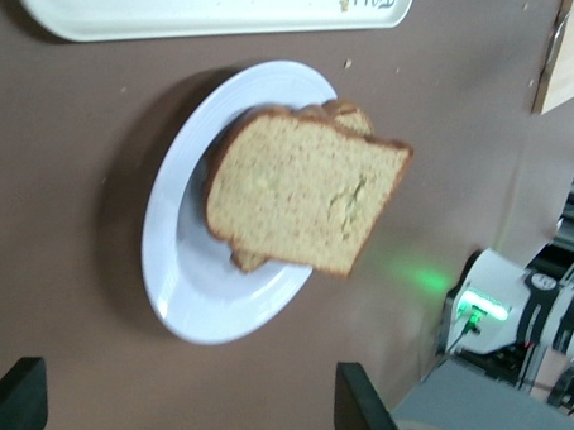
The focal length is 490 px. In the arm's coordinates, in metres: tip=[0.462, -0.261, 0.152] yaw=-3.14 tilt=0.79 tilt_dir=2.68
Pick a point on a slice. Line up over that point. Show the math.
Slice: at (301, 186)
Going straight down, the gripper lands at: (9, 233)
Error right in the picture ≈ 0.181 m
Error up in the picture ≈ -0.004 m
Picture right, in the arm's axes = (cos(yaw), sin(yaw)) = (cos(-3.14), sin(-3.14)) = (-1.000, -0.002)
Picture up, in the arm's axes = (-sin(yaw), cos(yaw)) = (0.002, -1.000)
Move = error right × picture right + error up × picture up = 0.181 × (-1.000, -0.002) + (-0.004) × (0.002, -1.000) = (-0.181, 0.004) m
Target = tip + move = (0.462, -0.261) + (-0.181, 0.004) = (0.281, -0.257) m
Length of the move = √((-0.181)² + 0.004²) = 0.181 m
Lined up to begin with (within 0.02 m)? 0.181 ≥ 0.02, so no
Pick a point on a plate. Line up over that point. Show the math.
Plate: at (202, 299)
Going straight down, the gripper lands at: (9, 233)
Error right in the picture ≈ 0.123 m
Error up in the picture ≈ -0.092 m
Picture right, in the arm's axes = (cos(yaw), sin(yaw)) = (cos(-3.14), sin(-3.14)) = (-1.000, -0.002)
Picture up, in the arm's axes = (-sin(yaw), cos(yaw)) = (0.002, -1.000)
Move = error right × picture right + error up × picture up = 0.123 × (-1.000, -0.002) + (-0.092) × (0.002, -1.000) = (-0.123, 0.092) m
Target = tip + move = (0.462, -0.261) + (-0.123, 0.092) = (0.339, -0.169) m
Length of the move = √((-0.123)² + 0.092²) = 0.154 m
Lined up to begin with (within 0.02 m)? 0.154 ≥ 0.02, so no
